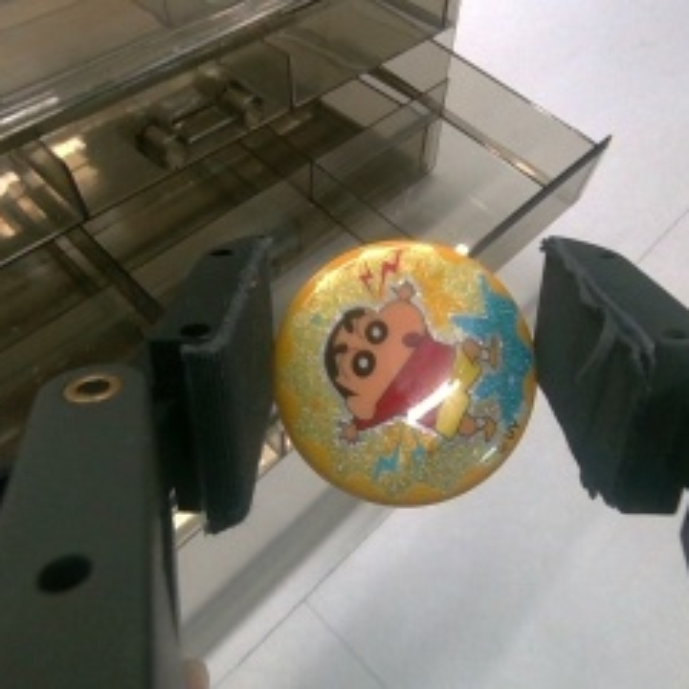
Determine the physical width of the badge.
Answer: about 0.043 m
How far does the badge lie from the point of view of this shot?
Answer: about 0.101 m
